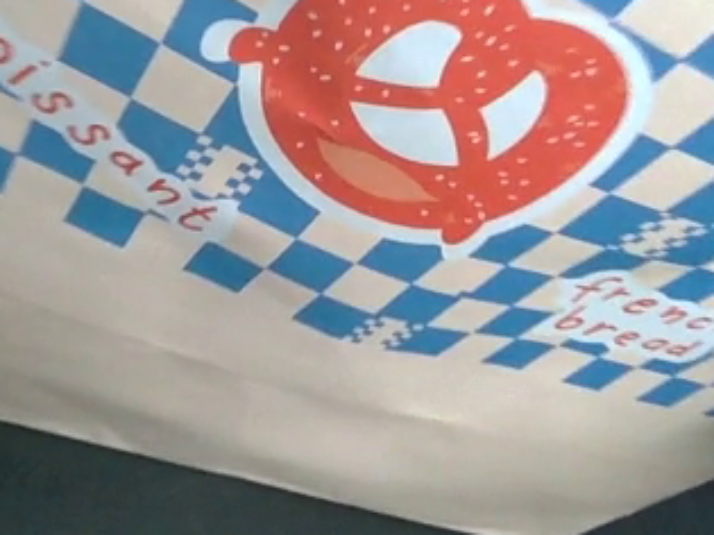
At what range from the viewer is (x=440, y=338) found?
0.18 meters

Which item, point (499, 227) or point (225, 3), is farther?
point (499, 227)

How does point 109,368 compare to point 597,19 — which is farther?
point 109,368

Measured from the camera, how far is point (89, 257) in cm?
16.3

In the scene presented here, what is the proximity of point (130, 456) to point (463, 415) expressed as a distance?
0.10 meters

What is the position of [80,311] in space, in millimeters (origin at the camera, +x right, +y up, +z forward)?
(-57, -9, 179)

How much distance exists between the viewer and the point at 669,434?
23.9 cm

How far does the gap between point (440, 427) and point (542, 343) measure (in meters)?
0.05

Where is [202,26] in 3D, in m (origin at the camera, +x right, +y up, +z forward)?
(-0.021, 0.032, 0.121)

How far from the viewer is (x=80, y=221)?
0.15 meters

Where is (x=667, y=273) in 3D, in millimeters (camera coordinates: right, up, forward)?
(56, -1, 169)

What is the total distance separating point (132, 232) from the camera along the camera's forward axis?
15.7cm

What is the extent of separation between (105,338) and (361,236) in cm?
6.7

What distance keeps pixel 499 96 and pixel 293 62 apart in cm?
2.9

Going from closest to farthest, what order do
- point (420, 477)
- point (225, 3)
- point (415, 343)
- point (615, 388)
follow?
point (225, 3), point (415, 343), point (615, 388), point (420, 477)

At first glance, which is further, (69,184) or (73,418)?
(73,418)

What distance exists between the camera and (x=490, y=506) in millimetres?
281

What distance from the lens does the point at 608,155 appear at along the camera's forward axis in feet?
0.45

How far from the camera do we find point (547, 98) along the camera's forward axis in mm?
128

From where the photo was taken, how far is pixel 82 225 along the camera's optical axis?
0.513ft

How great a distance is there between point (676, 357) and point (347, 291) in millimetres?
80

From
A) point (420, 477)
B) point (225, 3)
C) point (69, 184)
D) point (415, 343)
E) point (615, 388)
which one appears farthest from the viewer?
point (420, 477)
